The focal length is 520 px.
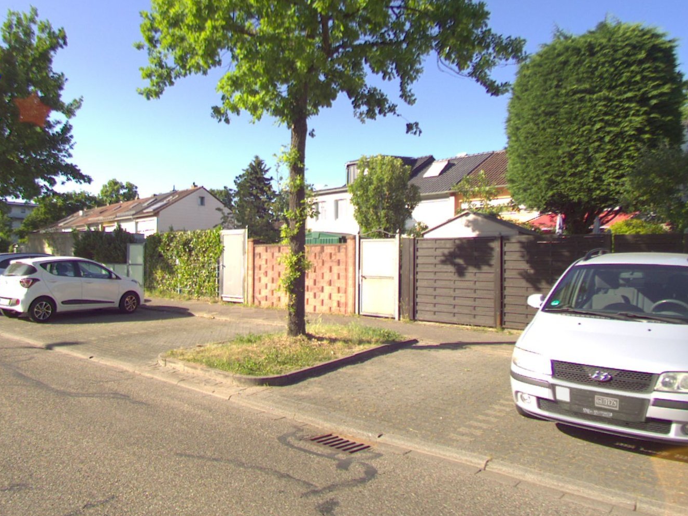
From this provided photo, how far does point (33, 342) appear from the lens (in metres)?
10.3

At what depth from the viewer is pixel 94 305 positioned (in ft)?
40.6

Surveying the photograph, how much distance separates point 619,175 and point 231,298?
37.3 feet

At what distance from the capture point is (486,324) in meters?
11.0

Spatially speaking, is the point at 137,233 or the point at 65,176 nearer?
the point at 65,176

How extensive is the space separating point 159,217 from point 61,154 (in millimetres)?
28415

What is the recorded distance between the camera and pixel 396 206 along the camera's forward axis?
54.1ft

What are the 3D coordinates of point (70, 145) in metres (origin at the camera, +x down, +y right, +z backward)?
(-4.21, -10.50, -18.71)

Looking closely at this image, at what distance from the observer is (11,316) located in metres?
10.8

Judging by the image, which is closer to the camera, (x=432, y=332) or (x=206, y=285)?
(x=432, y=332)

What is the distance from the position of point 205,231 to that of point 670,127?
41693 mm

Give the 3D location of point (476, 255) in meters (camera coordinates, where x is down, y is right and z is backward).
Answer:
(-0.06, 2.68, -11.10)

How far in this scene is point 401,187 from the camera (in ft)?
55.8

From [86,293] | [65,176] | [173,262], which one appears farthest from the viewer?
[65,176]

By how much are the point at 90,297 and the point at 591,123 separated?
14.3m

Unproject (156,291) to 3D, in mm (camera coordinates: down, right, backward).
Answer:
(1161, -6557, -17528)

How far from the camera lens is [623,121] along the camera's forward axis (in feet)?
50.1

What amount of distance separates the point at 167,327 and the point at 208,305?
9.71 feet

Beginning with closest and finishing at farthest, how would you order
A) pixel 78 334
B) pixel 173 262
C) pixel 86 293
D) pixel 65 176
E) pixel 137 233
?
pixel 78 334 → pixel 86 293 → pixel 173 262 → pixel 65 176 → pixel 137 233

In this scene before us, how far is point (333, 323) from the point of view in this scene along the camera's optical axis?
12944 millimetres

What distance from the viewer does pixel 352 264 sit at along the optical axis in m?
12.7

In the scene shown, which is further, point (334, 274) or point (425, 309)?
point (334, 274)

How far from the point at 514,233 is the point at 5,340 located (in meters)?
11.4
